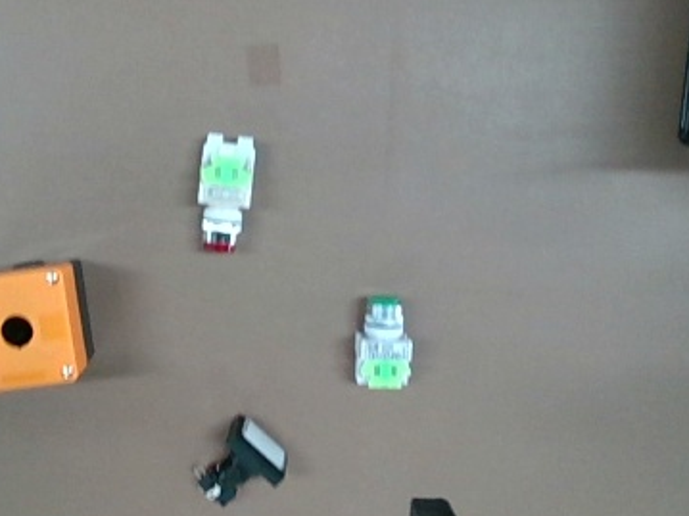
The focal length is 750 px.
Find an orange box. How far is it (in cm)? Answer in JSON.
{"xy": [25, 317], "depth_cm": 48.9}
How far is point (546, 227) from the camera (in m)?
0.55
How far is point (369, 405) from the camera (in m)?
0.56
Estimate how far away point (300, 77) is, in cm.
53.9
